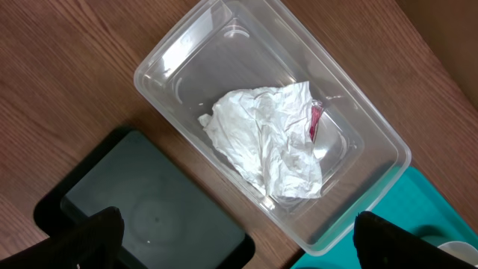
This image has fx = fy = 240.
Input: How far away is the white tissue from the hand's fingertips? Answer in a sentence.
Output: The white tissue lies roughly 24.8 centimeters from the fingertips.
